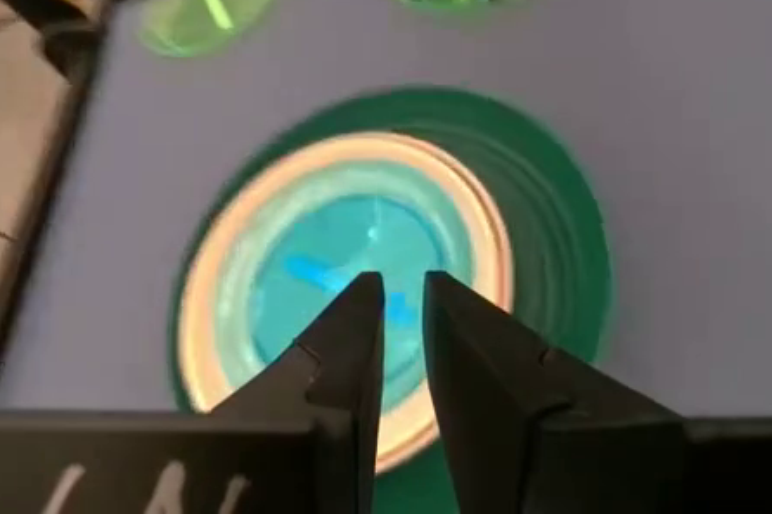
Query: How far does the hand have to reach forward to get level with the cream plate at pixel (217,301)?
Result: 8.0 in
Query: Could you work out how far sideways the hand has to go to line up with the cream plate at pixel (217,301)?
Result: left: 3.7 in
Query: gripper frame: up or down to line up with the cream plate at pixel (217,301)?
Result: down
